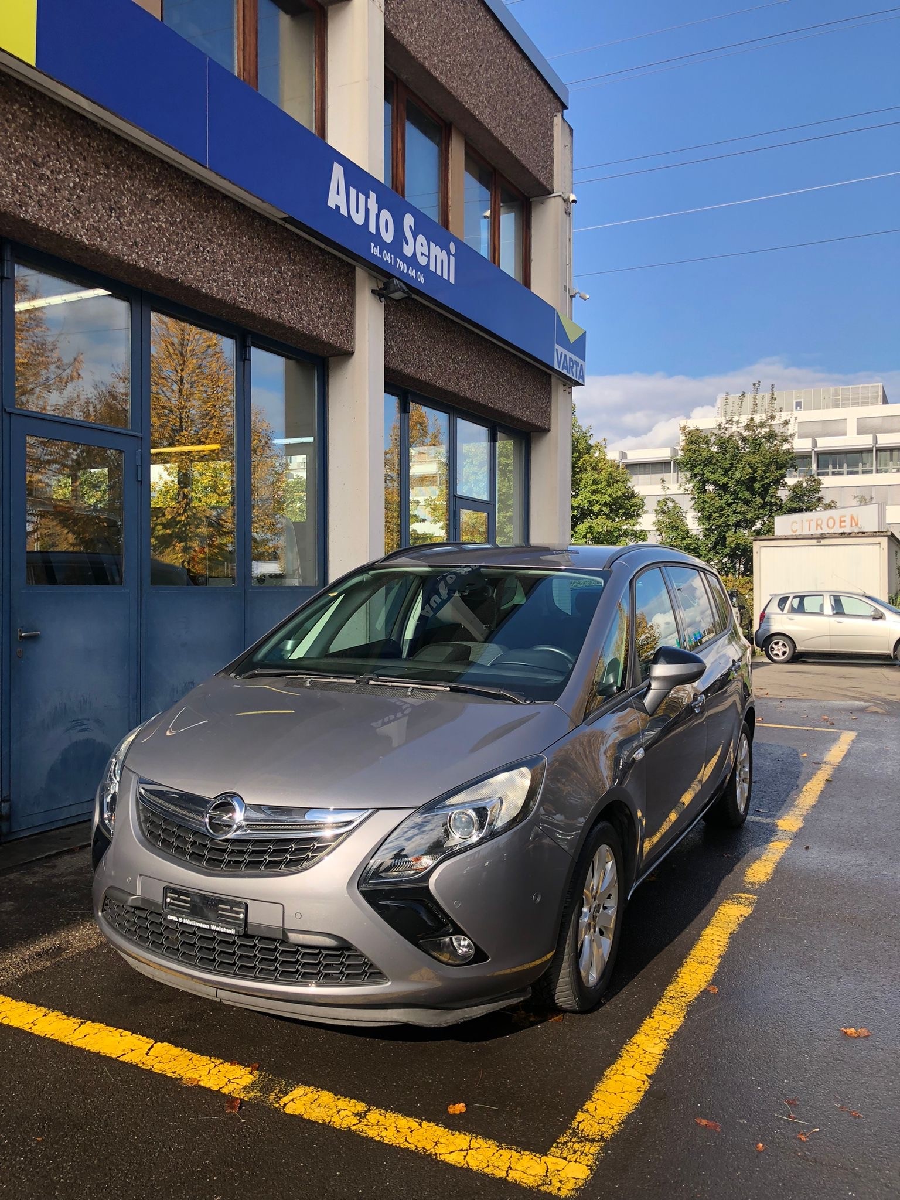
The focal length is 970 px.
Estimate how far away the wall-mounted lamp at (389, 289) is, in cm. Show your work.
Endpoints: (374, 295), (406, 286)
Real size ~ 30.1 cm
Size in the image = sqrt((406 - 374)**2 + (295 - 286)**2) = 33 px
Depth = focal length * real size / size in the image = 970 * 30.1 / 33 = 884.8 cm
